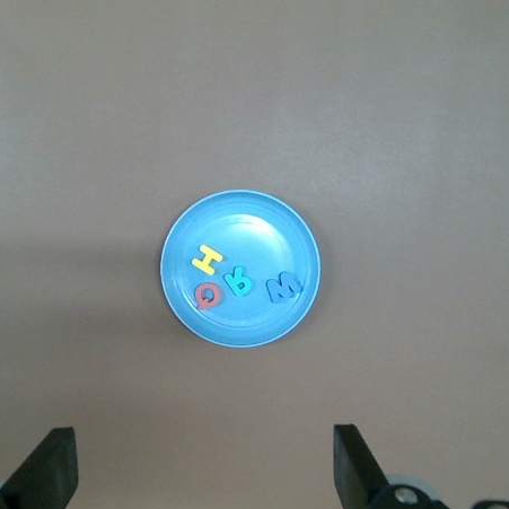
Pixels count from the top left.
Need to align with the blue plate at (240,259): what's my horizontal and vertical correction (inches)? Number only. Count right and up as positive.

0.9, 1.2

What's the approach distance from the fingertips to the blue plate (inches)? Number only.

15.8

